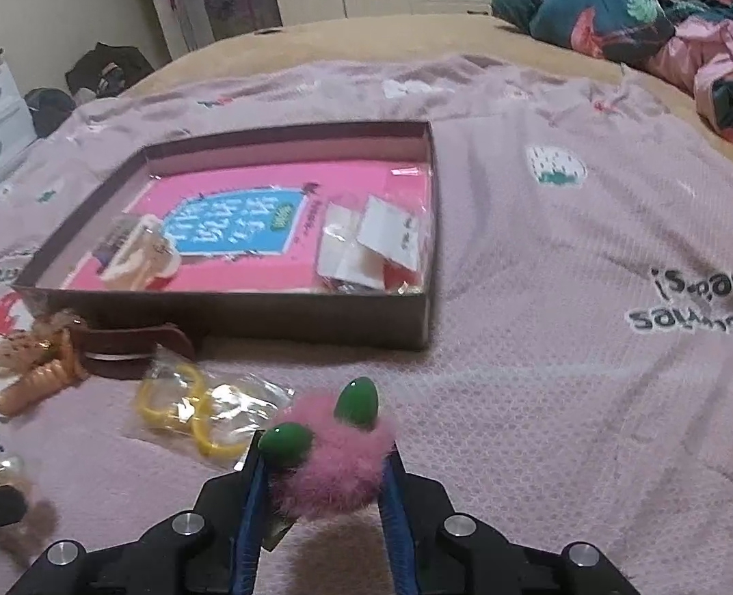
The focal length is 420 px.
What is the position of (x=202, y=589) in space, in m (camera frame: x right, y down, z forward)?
(-0.027, 0.050, 0.055)

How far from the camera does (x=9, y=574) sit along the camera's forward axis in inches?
4.68

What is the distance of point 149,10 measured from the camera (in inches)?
86.18

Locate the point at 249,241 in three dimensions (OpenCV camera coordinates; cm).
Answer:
(-8.5, -4.2, 29.9)

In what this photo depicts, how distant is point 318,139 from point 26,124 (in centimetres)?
156.6

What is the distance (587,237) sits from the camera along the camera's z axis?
26.0 cm

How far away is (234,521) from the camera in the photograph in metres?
0.074

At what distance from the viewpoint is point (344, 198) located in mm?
330

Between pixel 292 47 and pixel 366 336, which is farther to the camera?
pixel 292 47

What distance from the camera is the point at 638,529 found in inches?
4.99

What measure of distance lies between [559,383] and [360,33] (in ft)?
3.809

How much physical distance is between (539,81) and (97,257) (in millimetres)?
610

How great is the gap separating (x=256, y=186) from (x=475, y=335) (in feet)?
0.802

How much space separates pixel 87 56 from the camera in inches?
65.86

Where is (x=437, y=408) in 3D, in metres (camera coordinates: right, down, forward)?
(0.033, 0.050, 0.186)

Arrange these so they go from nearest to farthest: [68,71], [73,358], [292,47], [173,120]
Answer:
[73,358], [173,120], [292,47], [68,71]

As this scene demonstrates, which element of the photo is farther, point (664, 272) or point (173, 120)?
point (173, 120)

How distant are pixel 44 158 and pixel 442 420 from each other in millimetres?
750

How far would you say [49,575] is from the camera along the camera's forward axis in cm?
4.5

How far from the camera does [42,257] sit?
27.2cm

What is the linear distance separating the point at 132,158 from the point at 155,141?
0.104 metres

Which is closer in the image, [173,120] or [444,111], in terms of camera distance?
[444,111]

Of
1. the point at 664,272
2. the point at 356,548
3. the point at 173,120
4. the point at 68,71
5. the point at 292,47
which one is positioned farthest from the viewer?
the point at 68,71
